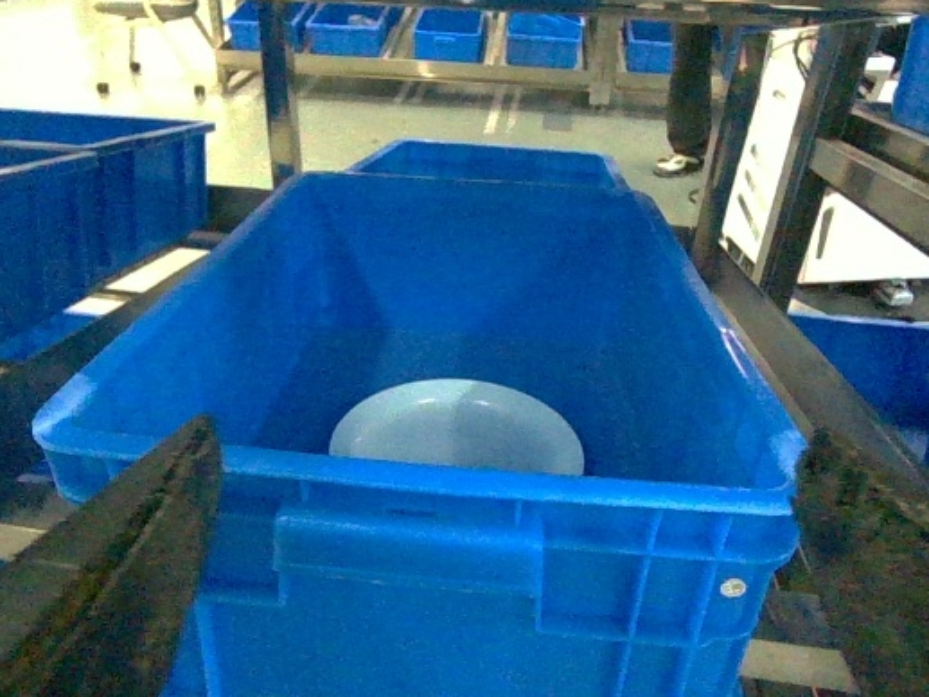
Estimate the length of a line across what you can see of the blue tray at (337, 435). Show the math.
Actual size ≈ 31.0 cm
Endpoints: (35, 435), (798, 435)
Apparent size = 798 - 35 = 763 px
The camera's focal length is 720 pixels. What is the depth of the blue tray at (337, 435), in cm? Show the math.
Distance = focal length × actual size / apparent size = 720 × 31.0 / 763 = 29.3 cm
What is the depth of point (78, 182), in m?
0.80
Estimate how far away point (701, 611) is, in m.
0.28
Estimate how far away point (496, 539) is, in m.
0.27
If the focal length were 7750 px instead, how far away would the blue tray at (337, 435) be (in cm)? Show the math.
Distance = focal length × actual size / apparent size = 7750 × 31.0 / 763 = 314.9 cm
